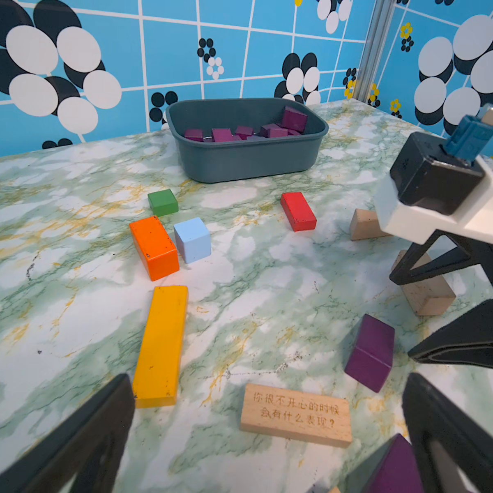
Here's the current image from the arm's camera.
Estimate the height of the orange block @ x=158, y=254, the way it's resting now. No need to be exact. around 30 mm
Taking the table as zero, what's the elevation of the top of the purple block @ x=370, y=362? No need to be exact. around 23 mm
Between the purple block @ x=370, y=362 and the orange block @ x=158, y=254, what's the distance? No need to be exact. around 204 mm
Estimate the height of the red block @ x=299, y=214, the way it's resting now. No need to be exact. around 15 mm
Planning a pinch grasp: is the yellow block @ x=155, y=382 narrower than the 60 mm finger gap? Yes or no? yes
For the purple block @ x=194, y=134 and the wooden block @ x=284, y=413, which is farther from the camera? the purple block
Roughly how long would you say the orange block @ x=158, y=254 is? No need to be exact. around 65 mm
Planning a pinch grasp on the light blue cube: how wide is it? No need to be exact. around 35 mm
